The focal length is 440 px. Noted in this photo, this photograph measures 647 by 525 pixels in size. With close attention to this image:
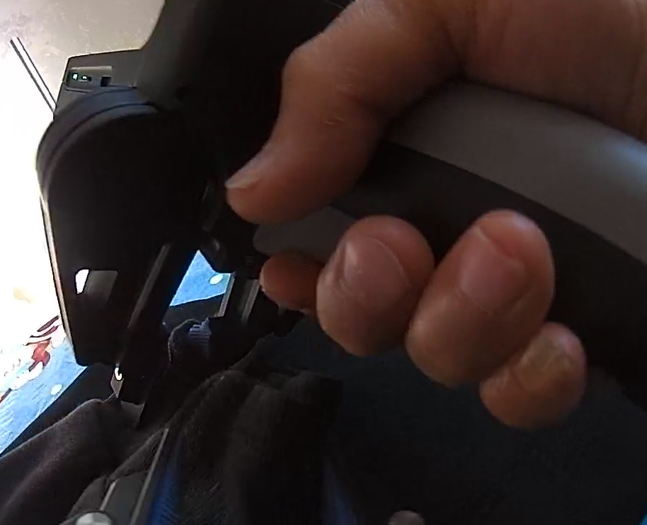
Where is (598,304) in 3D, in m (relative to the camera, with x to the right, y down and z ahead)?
(0.041, 0.004, 0.056)

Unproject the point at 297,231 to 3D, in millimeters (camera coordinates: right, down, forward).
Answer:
(-6, -7, 96)

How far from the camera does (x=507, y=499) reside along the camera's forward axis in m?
0.118

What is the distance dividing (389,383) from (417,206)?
0.350ft

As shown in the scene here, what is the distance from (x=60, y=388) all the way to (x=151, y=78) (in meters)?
0.321

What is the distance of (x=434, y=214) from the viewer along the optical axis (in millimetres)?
74

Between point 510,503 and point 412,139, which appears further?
point 510,503

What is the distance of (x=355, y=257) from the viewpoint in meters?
0.071

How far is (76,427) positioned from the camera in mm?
170

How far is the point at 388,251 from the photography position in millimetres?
70

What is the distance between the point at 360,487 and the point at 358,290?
0.049 metres

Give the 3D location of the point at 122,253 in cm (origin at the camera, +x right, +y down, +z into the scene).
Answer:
(-5.1, -0.3, 10.5)

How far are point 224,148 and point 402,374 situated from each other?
0.117 metres

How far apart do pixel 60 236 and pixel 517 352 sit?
0.325ft

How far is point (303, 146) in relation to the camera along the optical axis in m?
0.073

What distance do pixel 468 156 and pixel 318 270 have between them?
0.041 metres

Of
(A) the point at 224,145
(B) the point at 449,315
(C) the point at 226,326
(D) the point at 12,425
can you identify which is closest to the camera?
(B) the point at 449,315

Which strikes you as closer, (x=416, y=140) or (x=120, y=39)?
(x=416, y=140)

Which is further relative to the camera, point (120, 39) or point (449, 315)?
point (120, 39)

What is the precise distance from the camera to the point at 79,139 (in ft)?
0.257

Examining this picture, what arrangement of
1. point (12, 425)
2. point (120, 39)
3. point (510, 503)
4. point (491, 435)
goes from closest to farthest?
point (510, 503) → point (491, 435) → point (12, 425) → point (120, 39)

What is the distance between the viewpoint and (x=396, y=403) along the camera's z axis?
0.522ft

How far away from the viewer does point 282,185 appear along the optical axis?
7.6cm
